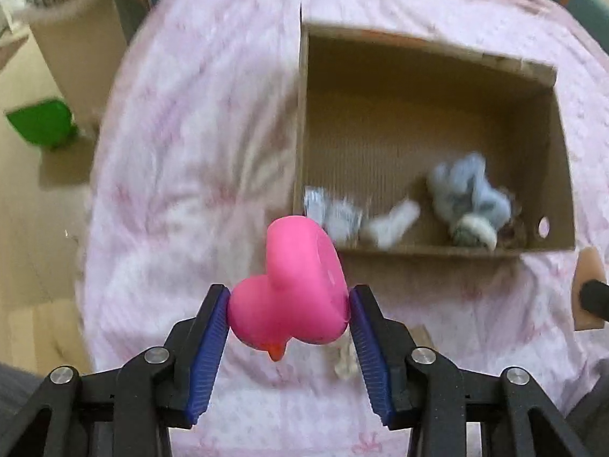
> which direction does the cardboard box at (x=427, y=251) need to be dragged to reach the pink rubber duck, right or left?
[a] right
[b] left
[b]
> Toward the cardboard box at (x=427, y=251) in the image: is the cream scrunchie moved up or down?
[a] up
[b] down
[a]
> Going by the picture alone, is the pink rubber duck up or down from the cream scrunchie? Select one.
[a] up
[b] down
[a]
> Is the pink rubber duck farther from or closer to the camera than the cardboard box at (x=427, y=251)? State which.
[a] closer
[b] farther
[a]
